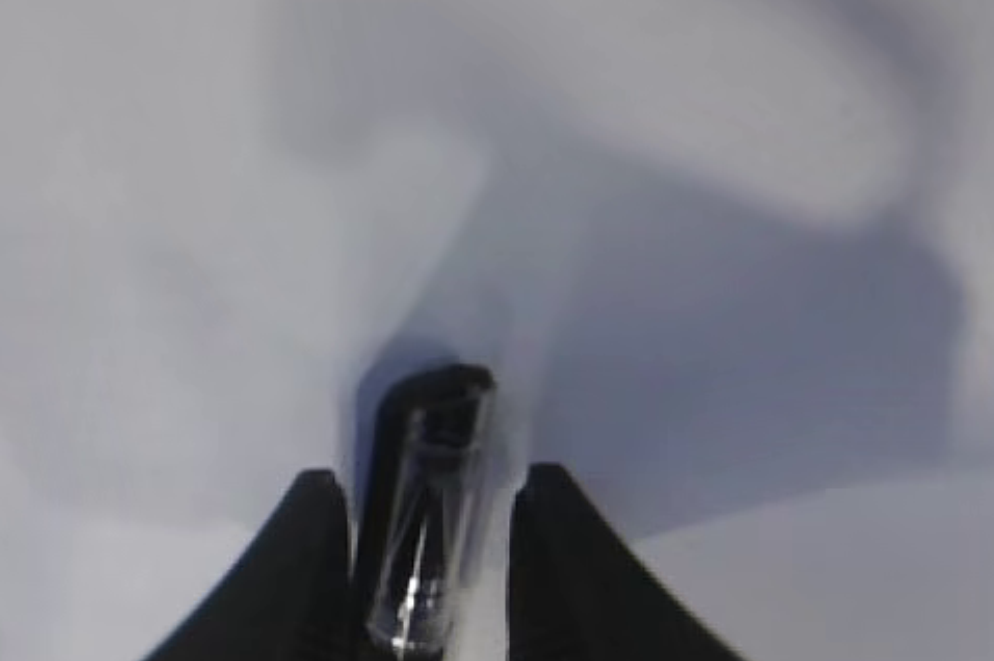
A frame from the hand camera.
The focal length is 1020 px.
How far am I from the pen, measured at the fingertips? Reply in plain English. 0.2 centimeters, roughly.
